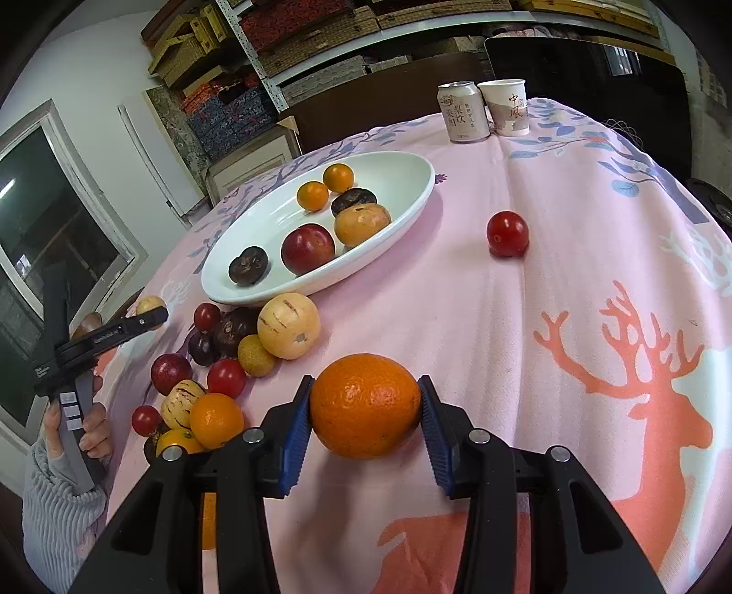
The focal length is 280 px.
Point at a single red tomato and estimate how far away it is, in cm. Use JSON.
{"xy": [507, 232], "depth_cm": 15.7}
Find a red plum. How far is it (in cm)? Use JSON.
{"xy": [307, 248], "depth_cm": 19.4}
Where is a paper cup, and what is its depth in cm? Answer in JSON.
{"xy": [507, 107], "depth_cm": 27.4}
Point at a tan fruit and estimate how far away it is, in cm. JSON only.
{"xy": [361, 224], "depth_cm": 19.8}
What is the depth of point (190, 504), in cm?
5.0
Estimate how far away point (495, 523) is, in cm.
4.3
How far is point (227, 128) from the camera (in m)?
1.156
